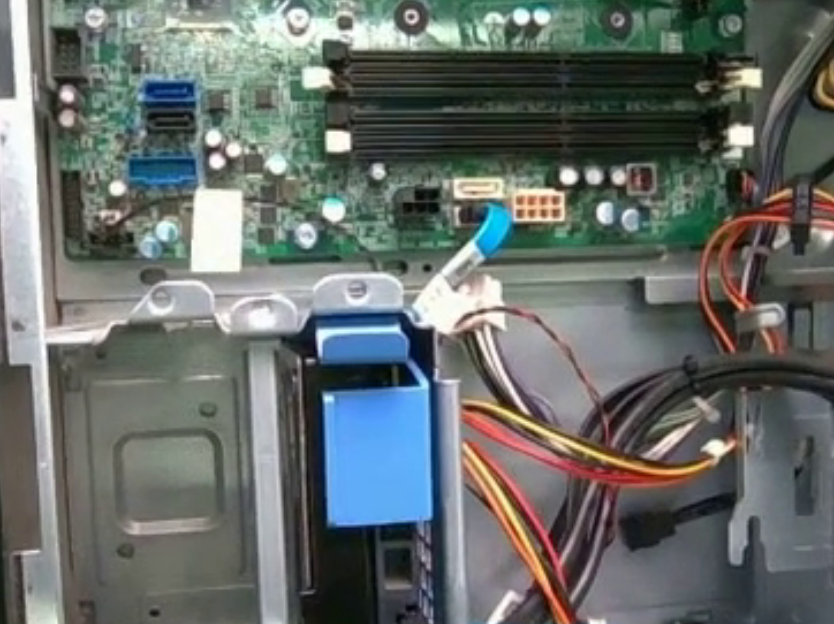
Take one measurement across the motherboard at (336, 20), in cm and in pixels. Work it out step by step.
Actual size ≈ 24.2 cm
Edge pixels: (49, 20), (742, 20)
Size in pixels = 742 - 49 = 693 px
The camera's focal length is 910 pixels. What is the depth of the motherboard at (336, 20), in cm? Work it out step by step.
Depth = focal length * actual size / size in pixels = 910 * 24.2 / 693 = 31.8 cm
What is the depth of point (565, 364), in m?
0.338
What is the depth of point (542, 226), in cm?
32.2
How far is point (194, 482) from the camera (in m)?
0.322
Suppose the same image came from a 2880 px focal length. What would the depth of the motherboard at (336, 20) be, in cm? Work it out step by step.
Depth = focal length * actual size / size in pixels = 2880 * 24.2 / 693 = 100.6 cm
